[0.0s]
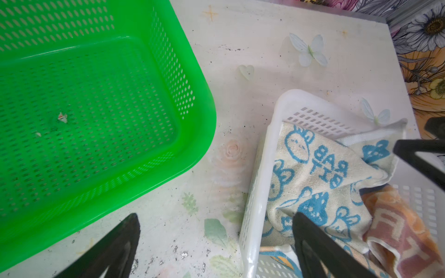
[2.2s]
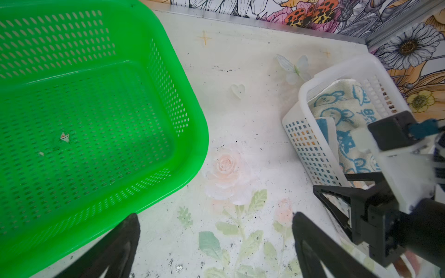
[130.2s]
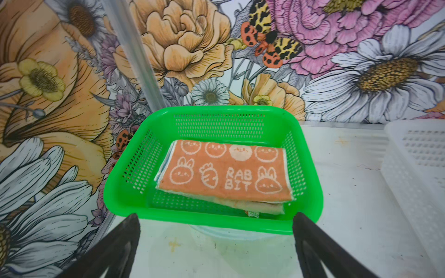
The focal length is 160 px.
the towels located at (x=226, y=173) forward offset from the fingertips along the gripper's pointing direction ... 8 inches
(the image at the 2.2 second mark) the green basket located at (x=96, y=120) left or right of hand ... left
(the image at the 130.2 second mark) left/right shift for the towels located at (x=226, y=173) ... right by 1 inch
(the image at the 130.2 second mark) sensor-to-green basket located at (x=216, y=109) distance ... 16 inches
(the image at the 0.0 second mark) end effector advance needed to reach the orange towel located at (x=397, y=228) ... 4 inches
